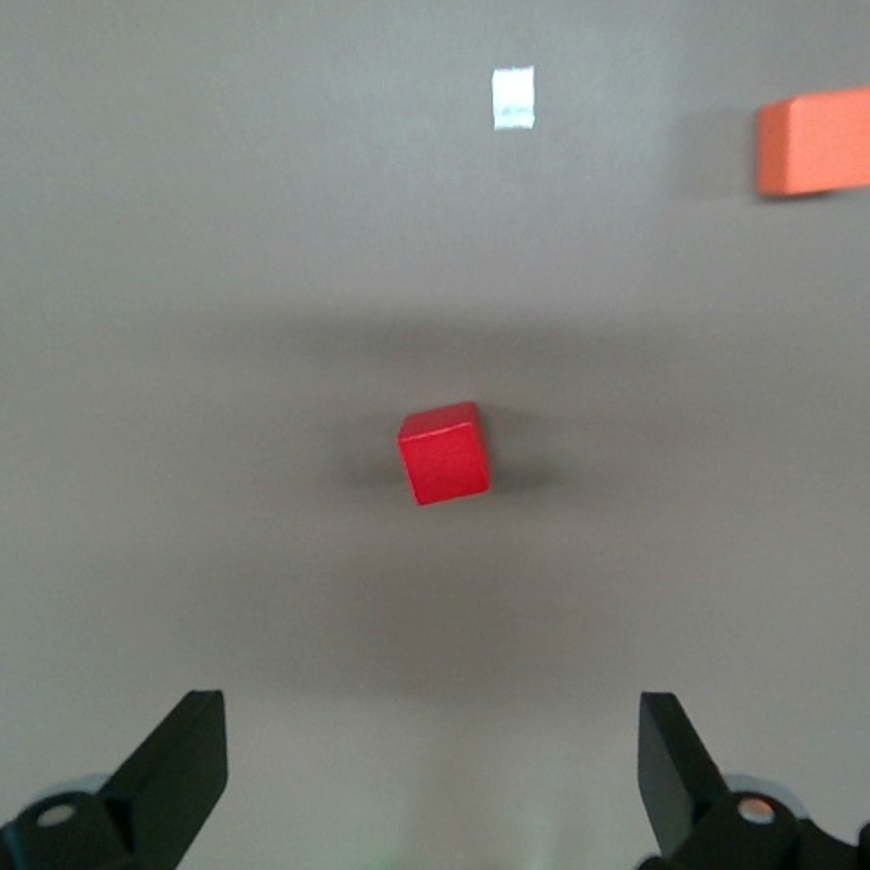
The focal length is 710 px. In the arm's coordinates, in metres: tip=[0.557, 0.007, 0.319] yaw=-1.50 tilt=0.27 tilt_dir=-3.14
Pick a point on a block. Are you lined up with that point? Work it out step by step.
Block: at (818, 140)
Going straight down, the gripper lands at: (470, 363)
Gap right in the image ~ 0.193 m
Gap up in the image ~ 0.133 m
Image right, in the arm's axes = (cos(yaw), sin(yaw)) = (cos(-1.50), sin(-1.50)) = (0.071, -0.997)
Image up, in the arm's axes = (-sin(yaw), cos(yaw)) = (0.997, 0.071)
Move = gap right * image right + gap up * image up = 0.193 * (0.071, -0.997) + 0.133 * (0.997, 0.071) = (0.146, -0.183) m
Target = tip + move = (0.557, 0.007) + (0.146, -0.183) = (0.703, -0.176) m
Length of the move = sqrt(0.146**2 + (-0.183)**2) = 0.234 m
Lined up (within 0.02 m)? 0.234 >= 0.02, so no
